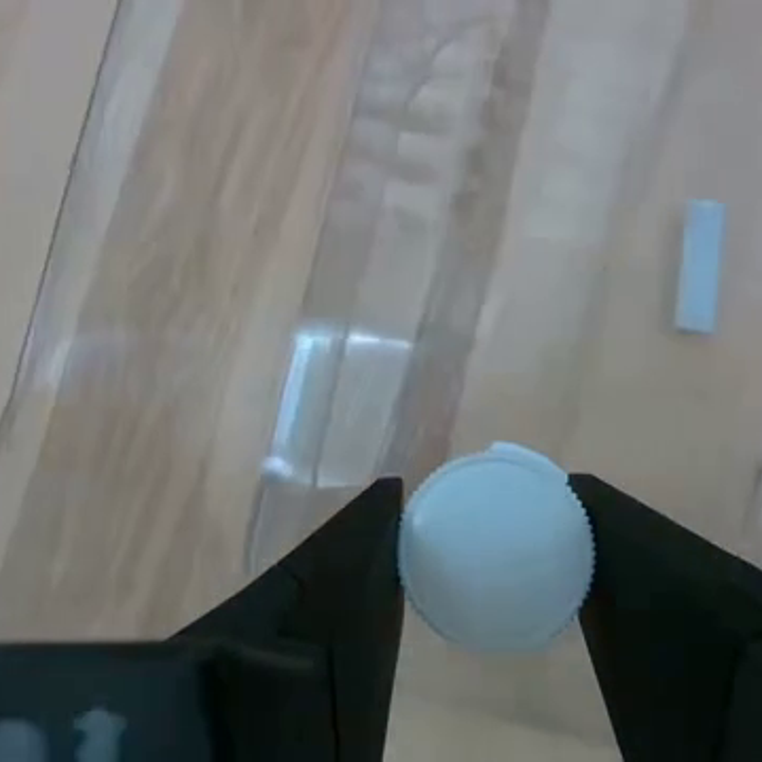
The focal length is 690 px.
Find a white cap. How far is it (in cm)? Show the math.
Pixel: (494, 530)
Edges: (398, 546), (591, 546)
Size in the image = 591 - 398 = 193 px
Physical size ≈ 2.5 cm
Distance from the camera = focal length · physical size / size in the image = 690 · 2.5 / 193 = 8.9 cm
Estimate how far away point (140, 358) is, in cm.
17.9
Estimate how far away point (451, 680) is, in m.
0.164
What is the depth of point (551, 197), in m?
0.175
